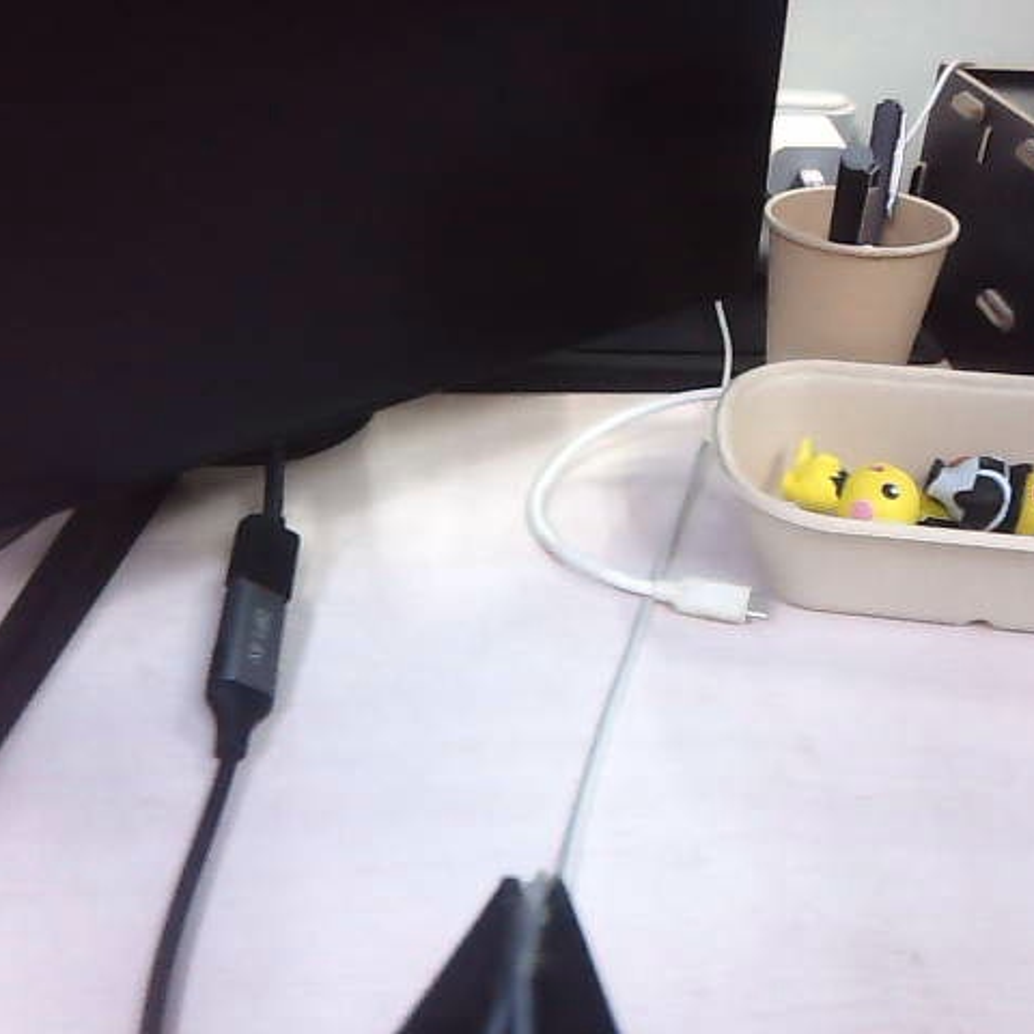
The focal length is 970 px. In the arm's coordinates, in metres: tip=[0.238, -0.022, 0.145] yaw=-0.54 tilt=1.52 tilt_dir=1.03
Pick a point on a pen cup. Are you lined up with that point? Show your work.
Pen cup: at (854, 270)
Going straight down, the gripper lands: below the image
Gap right in the image ~ 0.091 m
Gap up in the image ~ 0.299 m
Image right, in the arm's axes = (cos(yaw), sin(yaw)) = (cos(-0.54), sin(-0.54)) = (0.858, -0.514)
Image up, in the arm's axes = (-sin(yaw), cos(yaw)) = (0.514, 0.858)
Move = gap right * image right + gap up * image up = 0.091 * (0.858, -0.514) + 0.299 * (0.514, 0.858) = (0.232, 0.210) m
New position = tip + move = (0.238, -0.022) + (0.232, 0.210) = (0.470, 0.188) m
Length of the move = sqrt(0.232**2 + 0.210**2) = 0.313 m
Lined up (within 0.02 m)? 0.313 >= 0.02, so no
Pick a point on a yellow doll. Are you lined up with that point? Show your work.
Yellow doll: at (858, 492)
Going straight down, the gripper lands: below the image
Gap right in the image ~ 0.091 m
Gap up in the image ~ 0.237 m
Image right, in the arm's axes = (cos(yaw), sin(yaw)) = (cos(-0.54), sin(-0.54)) = (0.858, -0.514)
Image up, in the arm's axes = (-sin(yaw), cos(yaw)) = (0.514, 0.858)
Move = gap right * image right + gap up * image up = 0.091 * (0.858, -0.514) + 0.237 * (0.514, 0.858) = (0.200, 0.157) m
New position = tip + move = (0.238, -0.022) + (0.200, 0.157) = (0.438, 0.135) m
Length of the move = sqrt(0.200**2 + 0.157**2) = 0.254 m
Lined up (within 0.02 m)? 0.254 >= 0.02, so no
